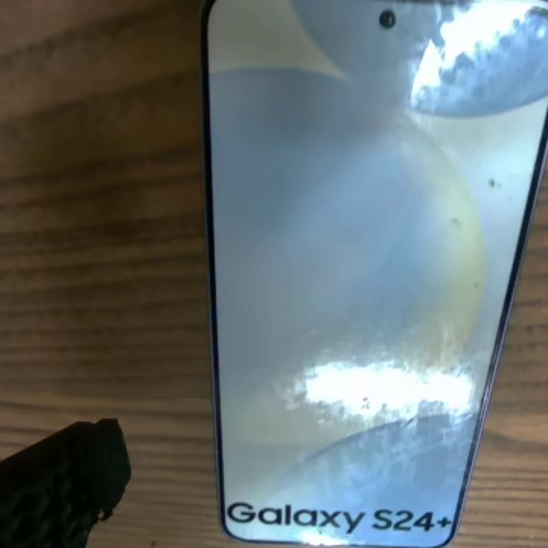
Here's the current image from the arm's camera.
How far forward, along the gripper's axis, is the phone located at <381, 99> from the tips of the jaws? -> 38 millimeters.
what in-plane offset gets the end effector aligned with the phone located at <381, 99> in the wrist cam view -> 8 millimeters to the right, then 60 millimeters up.
